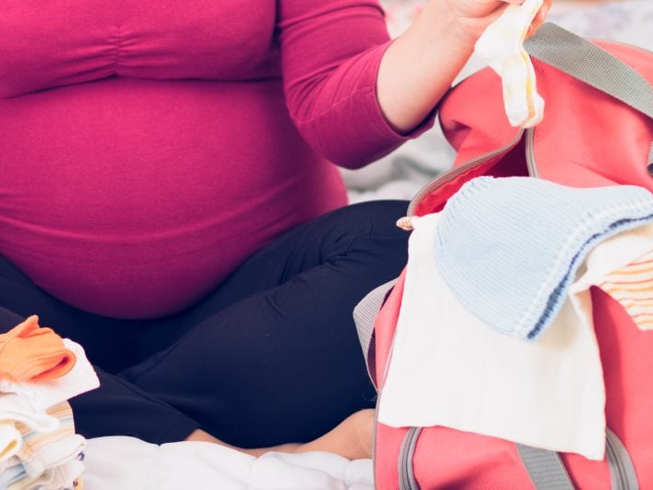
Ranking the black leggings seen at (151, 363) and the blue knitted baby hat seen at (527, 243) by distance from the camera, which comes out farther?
the black leggings

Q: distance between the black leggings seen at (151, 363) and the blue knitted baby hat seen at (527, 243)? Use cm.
roughly 50.2 cm

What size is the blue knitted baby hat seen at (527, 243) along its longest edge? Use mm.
roughly 155 mm

